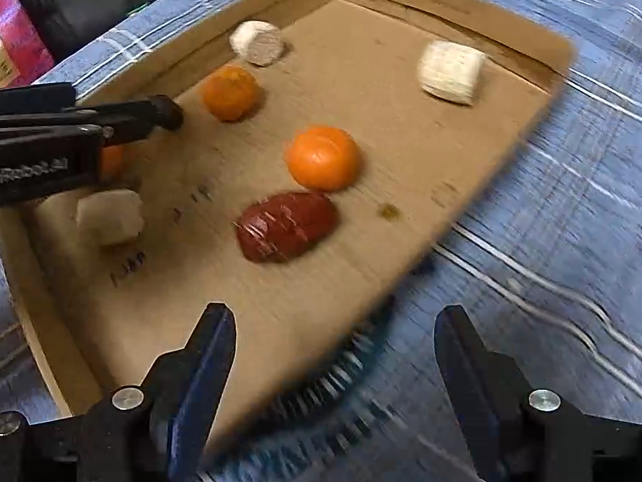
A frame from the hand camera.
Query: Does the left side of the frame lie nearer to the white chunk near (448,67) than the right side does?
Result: no
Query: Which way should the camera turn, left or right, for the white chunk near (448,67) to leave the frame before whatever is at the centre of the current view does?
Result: left
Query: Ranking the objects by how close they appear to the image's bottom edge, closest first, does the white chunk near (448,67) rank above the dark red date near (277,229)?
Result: no
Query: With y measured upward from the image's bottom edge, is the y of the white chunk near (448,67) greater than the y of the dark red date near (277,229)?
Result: yes
